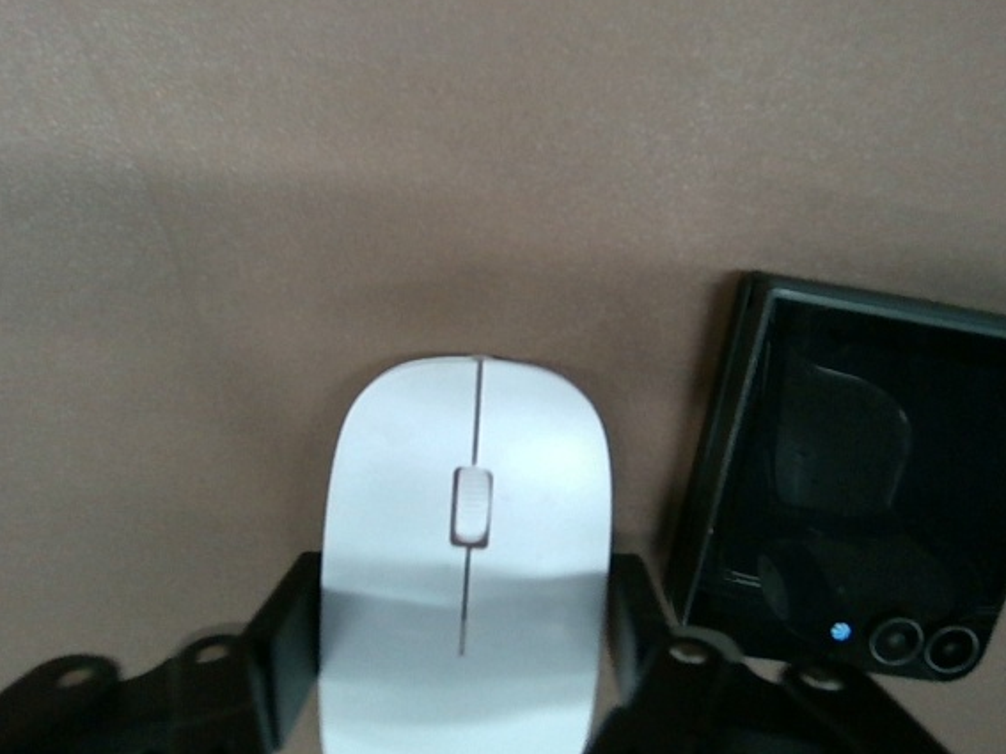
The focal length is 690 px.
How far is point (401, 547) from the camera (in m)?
0.132
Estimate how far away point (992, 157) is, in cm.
14.2
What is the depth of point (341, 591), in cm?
13.3
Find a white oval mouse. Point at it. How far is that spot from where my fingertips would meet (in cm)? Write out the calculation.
Where the fingertips would meet: at (469, 613), depth ≈ 16.4 cm
White oval mouse: at (465, 545), depth ≈ 13.2 cm
Forward = object depth - fingertip depth = 13.2 - 16.4 = -3.2 cm
Right of the fingertips ≈ 0.1 cm
Down from the fingertips ≈ -2.6 cm
Distance = sqrt(forward^2 + right^2 + down^2) = sqrt((-3.2)^2 + 0.1^2 + (-2.6)^2) = 4.1 cm
